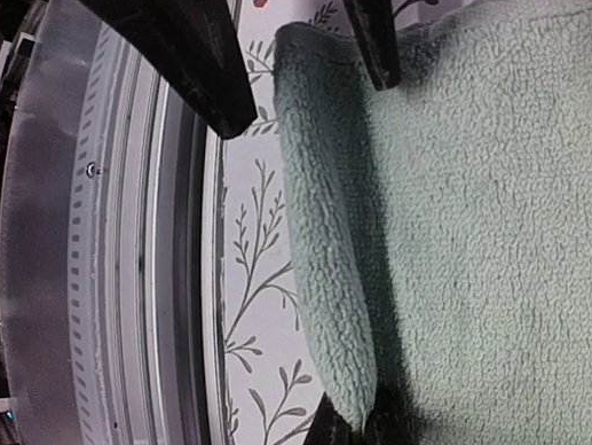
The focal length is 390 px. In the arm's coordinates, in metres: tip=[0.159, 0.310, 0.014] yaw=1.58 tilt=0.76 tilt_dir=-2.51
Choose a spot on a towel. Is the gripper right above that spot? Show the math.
Towel: pixel (503, 217)
Where the gripper would land: (358, 403)
Error right in the image ≈ 0.037 m
Error up in the image ≈ 0.047 m
Image right, in the arm's axes = (cos(yaw), sin(yaw)) = (cos(1.58), sin(1.58)) = (-0.009, 1.000)
Image up, in the arm's axes = (-sin(yaw), cos(yaw)) = (-1.000, -0.009)
Move = error right × image right + error up × image up = 0.037 × (-0.009, 1.000) + 0.047 × (-1.000, -0.009) = (-0.047, 0.037) m
New position = tip + move = (0.159, 0.310) + (-0.047, 0.037) = (0.112, 0.347) m
Distance to move = √((-0.047)² + 0.037²) = 0.060 m
Lined up (within 0.02 m)? 0.060 ≥ 0.02, so no
